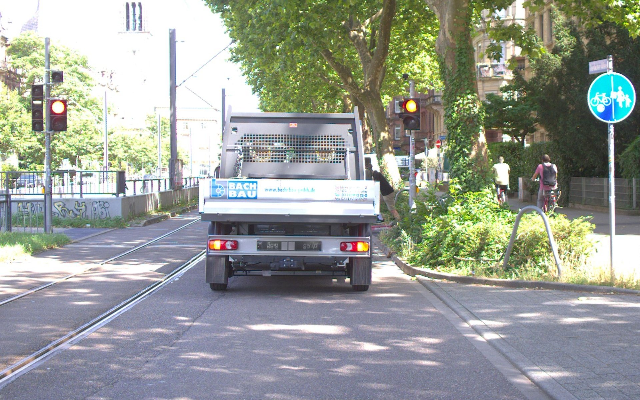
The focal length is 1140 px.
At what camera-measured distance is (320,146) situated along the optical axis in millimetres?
15450

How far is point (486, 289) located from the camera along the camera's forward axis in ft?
47.4

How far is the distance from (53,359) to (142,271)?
26.0ft

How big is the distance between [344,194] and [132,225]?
57.9ft

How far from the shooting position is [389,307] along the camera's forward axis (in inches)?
508

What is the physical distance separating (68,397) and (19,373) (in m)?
0.96

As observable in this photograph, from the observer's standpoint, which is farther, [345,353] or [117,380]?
[345,353]

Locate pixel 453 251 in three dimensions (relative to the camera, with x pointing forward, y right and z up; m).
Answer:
(16.16, 1.92, -0.79)

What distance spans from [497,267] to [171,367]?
7.40m

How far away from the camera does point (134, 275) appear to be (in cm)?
1652

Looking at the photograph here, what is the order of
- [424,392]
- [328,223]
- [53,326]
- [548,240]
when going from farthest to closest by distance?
[548,240], [328,223], [53,326], [424,392]

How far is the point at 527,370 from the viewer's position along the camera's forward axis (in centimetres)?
877

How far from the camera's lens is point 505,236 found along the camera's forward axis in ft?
51.3

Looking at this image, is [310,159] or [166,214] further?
[166,214]

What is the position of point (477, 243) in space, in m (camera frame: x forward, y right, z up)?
(15.80, 2.21, -0.66)

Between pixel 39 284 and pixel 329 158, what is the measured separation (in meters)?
4.25

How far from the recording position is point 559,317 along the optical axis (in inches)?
455

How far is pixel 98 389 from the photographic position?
315 inches

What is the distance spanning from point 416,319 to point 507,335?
1.48 meters

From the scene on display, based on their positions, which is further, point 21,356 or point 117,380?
point 21,356

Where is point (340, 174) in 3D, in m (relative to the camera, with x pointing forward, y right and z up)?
(15.47, 0.31, 0.28)

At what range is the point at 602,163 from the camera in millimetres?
36478

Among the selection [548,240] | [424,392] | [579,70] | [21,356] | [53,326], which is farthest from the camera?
[579,70]
